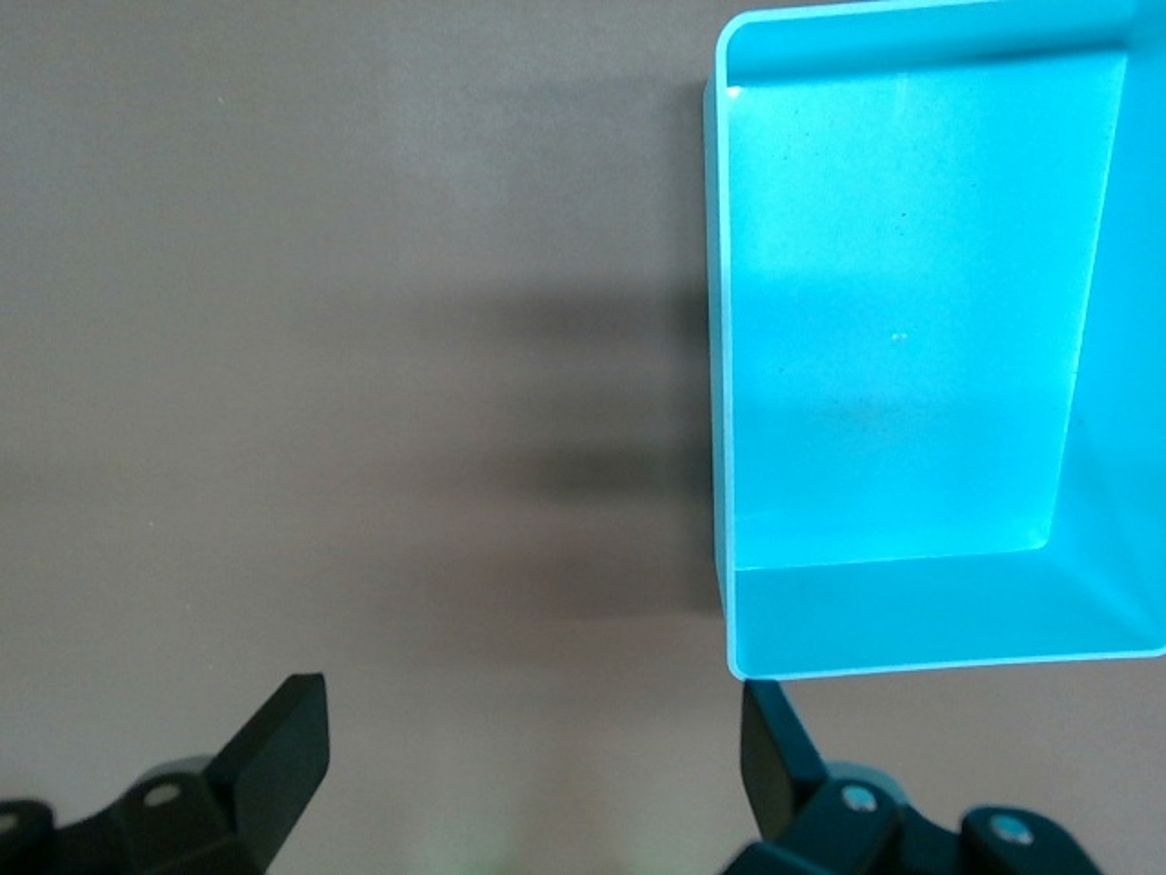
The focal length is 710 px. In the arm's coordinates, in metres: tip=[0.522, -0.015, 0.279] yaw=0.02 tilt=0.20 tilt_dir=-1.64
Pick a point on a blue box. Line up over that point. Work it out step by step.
Blue box: at (937, 174)
Where the gripper would land: (572, 395)
Error right in the picture ≈ 0.204 m
Error up in the picture ≈ 0.125 m
Picture right, in the arm's axes = (cos(yaw), sin(yaw)) = (cos(0.02), sin(0.02)) = (1.000, 0.020)
Picture up, in the arm's axes = (-sin(yaw), cos(yaw)) = (-0.020, 1.000)
Move = error right × picture right + error up × picture up = 0.204 × (1.000, 0.020) + 0.125 × (-0.020, 1.000) = (0.201, 0.129) m
Target = tip + move = (0.522, -0.015) + (0.201, 0.129) = (0.723, 0.114) m
Length of the move = √(0.201² + 0.129²) = 0.239 m
Lined up before the move (within 0.02 m)? 0.239 ≥ 0.02, so no
